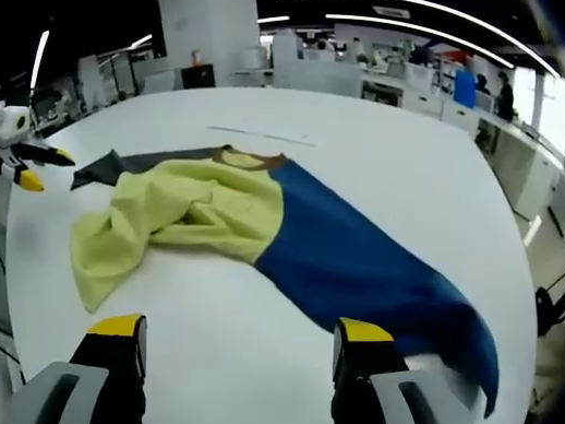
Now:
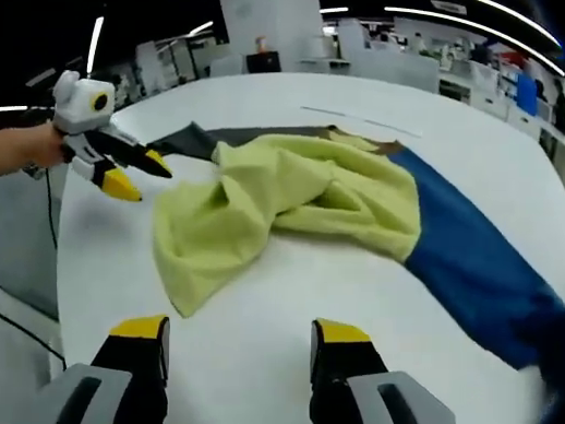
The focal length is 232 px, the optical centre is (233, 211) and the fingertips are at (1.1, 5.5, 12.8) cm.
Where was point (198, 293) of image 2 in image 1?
[98, 296]
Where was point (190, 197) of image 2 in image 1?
[94, 222]
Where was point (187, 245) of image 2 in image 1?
[89, 260]
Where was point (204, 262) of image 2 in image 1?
[100, 272]
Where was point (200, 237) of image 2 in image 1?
[97, 254]
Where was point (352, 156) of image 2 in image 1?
[232, 176]
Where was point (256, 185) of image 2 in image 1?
[132, 213]
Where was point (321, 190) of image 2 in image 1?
[184, 211]
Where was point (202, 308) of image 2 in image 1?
[101, 307]
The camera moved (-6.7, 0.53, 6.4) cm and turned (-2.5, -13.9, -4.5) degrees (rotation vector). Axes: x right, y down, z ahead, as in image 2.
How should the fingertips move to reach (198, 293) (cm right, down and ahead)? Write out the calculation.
Match in image 1: (98, 296)
Lens distortion: too large to triangulate
Depth by eye ≈ 16.4 cm
Right of the camera ≈ -2.6 cm
Down from the camera ≈ 6.2 cm
Offset = (right, down, depth) - fingertips = (-2.6, 6.2, 16.4) - (1.1, 5.5, 12.8) = (-3.7, 0.7, 3.6) cm
Between the fingers? no
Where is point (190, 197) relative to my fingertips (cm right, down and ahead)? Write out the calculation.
Match in image 1: (94, 222)
Lens distortion: too large to triangulate
Depth by eye ≈ 21.3 cm
Right of the camera = (x - centre x) × depth / focal length = (190 - 233) × 21.3 / 232 = -3.9 cm
Down from the camera = (y - centre y) × depth / focal length = (197 - 211) × 21.3 / 232 = -1.3 cm
Offset = (right, down, depth) - fingertips = (-3.9, -1.3, 21.3) - (1.1, 5.5, 12.8) = (-5.0, -6.8, 8.5) cm
Between the fingers? no
